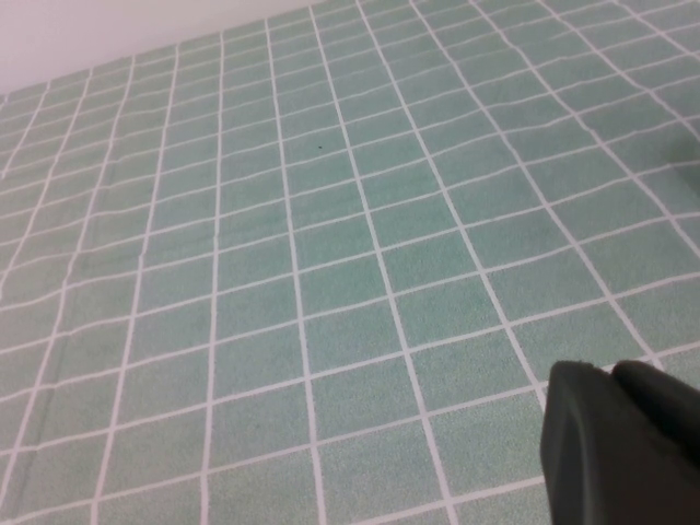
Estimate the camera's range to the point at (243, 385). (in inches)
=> approx. 15 inches
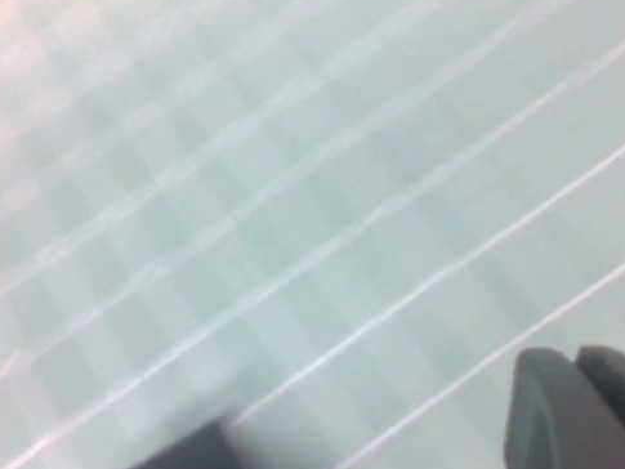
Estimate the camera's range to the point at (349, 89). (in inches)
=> approx. 18 inches
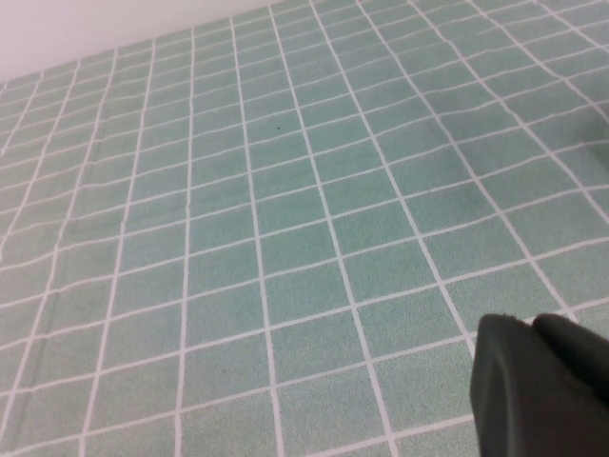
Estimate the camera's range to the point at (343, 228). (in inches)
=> approx. 16 inches
